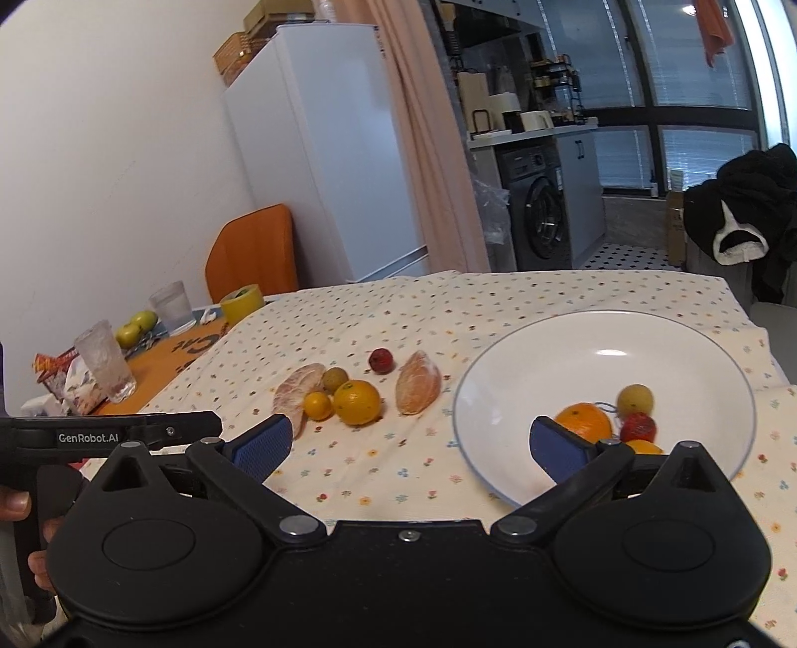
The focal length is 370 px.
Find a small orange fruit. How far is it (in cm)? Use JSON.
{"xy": [358, 401], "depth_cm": 29.1}
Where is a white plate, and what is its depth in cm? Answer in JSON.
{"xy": [554, 363], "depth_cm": 28.1}
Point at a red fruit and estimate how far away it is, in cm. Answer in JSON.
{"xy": [637, 426], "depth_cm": 19.0}
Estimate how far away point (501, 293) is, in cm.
45.7
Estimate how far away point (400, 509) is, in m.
0.217
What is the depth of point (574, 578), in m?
0.041
